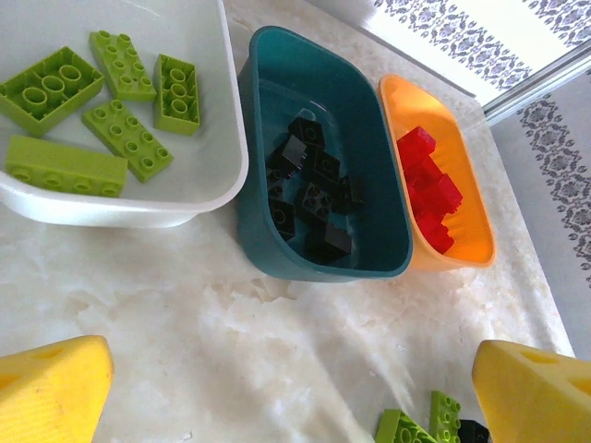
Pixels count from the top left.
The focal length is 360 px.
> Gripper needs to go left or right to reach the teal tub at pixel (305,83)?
Right.
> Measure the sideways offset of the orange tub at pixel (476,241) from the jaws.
0.231 m to the right.
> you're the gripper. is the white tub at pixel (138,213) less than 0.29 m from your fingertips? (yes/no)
Yes.
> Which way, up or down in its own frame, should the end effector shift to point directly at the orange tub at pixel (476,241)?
Down.
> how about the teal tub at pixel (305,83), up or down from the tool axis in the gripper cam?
Up.
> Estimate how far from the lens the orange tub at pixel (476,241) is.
0.451 m.
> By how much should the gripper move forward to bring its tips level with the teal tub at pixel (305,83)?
0.367 m.
